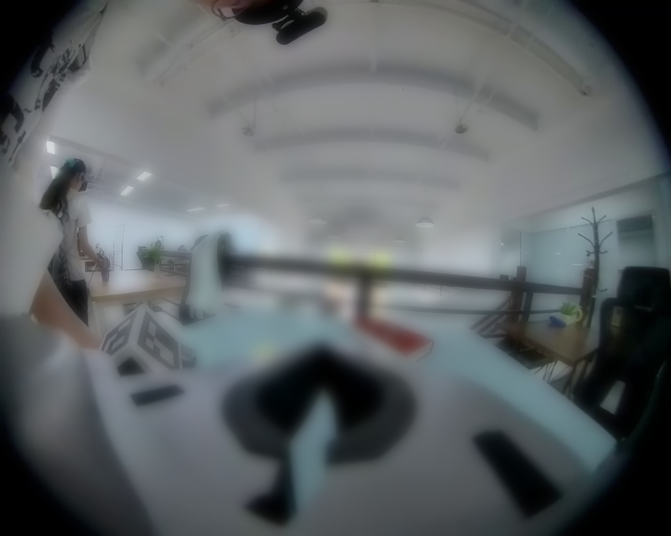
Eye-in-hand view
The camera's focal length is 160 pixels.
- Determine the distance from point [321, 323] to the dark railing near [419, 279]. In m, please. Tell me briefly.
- Measured in 3D, the distance from point [321, 323] to the dark railing near [419, 279] is 0.62 metres.
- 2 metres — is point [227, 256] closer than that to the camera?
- yes
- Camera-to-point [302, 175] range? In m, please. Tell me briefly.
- The depth of point [302, 175] is 4.40 metres.
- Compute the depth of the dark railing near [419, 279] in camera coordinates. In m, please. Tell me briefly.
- Along the camera's viewing axis, the dark railing near [419, 279] is 0.85 metres out.
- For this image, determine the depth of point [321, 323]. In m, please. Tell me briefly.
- The distance from the camera to point [321, 323] is 0.68 metres.
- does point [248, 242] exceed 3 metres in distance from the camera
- yes
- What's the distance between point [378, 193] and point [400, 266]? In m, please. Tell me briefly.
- Point [378, 193] and point [400, 266] sit about 3.01 metres from each other.
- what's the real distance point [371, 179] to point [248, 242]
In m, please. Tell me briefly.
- The actual distance between point [371, 179] and point [248, 242] is close to 4.30 metres.
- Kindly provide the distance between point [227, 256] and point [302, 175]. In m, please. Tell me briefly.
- Between point [227, 256] and point [302, 175], the distance is 4.53 metres.
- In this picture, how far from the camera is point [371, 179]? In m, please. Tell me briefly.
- Measured from the camera, point [371, 179] is 4.08 metres away.
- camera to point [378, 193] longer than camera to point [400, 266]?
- no
